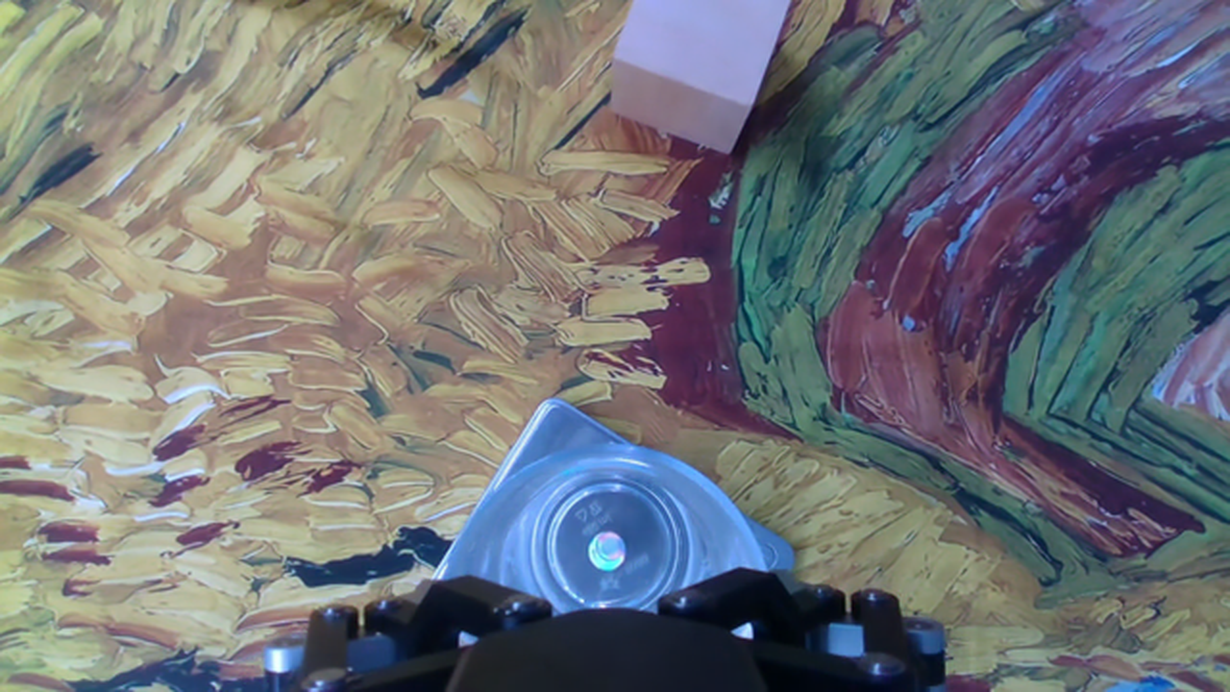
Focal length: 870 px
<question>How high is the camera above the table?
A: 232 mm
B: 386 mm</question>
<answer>B</answer>
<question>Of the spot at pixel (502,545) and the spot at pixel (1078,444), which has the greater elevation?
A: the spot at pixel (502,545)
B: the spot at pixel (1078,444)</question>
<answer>A</answer>
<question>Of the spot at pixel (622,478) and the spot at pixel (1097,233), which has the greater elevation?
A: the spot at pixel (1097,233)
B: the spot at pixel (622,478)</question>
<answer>B</answer>
